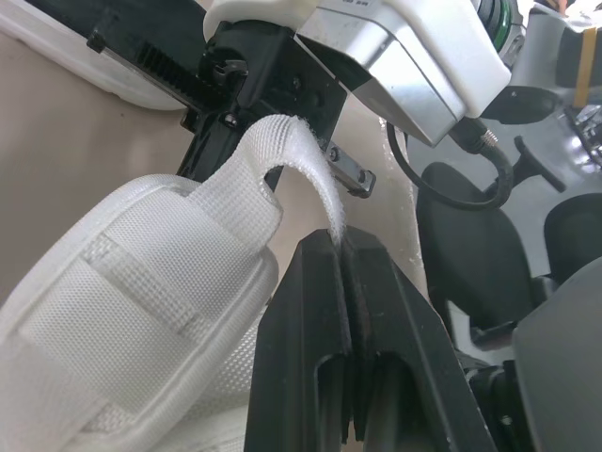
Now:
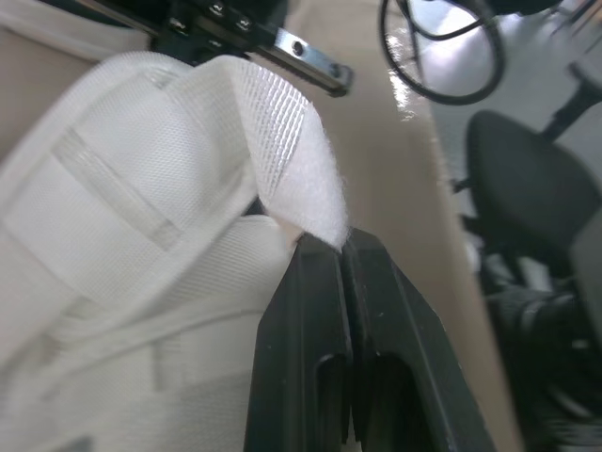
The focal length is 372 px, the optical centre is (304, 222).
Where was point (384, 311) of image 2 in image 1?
on the gripper
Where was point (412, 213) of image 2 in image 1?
hidden
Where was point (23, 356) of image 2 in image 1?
out of view
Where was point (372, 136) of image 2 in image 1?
[361, 206]
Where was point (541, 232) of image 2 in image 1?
[473, 286]
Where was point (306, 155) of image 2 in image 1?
moved
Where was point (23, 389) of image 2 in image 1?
out of view
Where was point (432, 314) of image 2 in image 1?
on the gripper
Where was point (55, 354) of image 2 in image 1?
out of view
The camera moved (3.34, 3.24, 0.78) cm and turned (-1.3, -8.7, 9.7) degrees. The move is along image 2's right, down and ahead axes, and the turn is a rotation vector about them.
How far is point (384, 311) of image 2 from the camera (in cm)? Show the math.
Match in image 1: it moves with the camera, so can't triangulate
Depth ≈ 6.3 cm
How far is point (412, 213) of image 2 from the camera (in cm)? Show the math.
Match in image 1: hidden, so can't triangulate
Depth ≈ 23.5 cm
